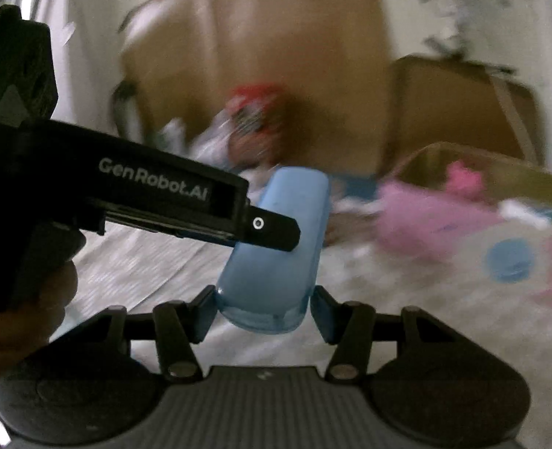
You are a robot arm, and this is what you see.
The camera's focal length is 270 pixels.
### Pick the nearer of the spot at pixel 119,380 and the spot at pixel 433,172.
A. the spot at pixel 119,380
B. the spot at pixel 433,172
A. the spot at pixel 119,380

### How much farther off is the spot at pixel 249,57 than the spot at pixel 387,55?
A. 4.1 inches
B. 6.3 inches
A. 4.1 inches

### distance from camera to the spot at pixel 232,22?
A. 38.8 inches
B. 140.1 inches
C. 73.7 inches
D. 20.4 inches
D. 20.4 inches

### Depth to the spot at pixel 331,143, please.
A. 22.8 inches
B. 42.8 inches
A. 22.8 inches

### 50 inches — is the spot at pixel 381,175 closer than that to the camera?
A. Yes
B. No
A. Yes

### How much is the distance from the spot at pixel 433,172 to the spot at pixel 331,143?
A. 15.5 inches
B. 9.2 inches
B. 9.2 inches

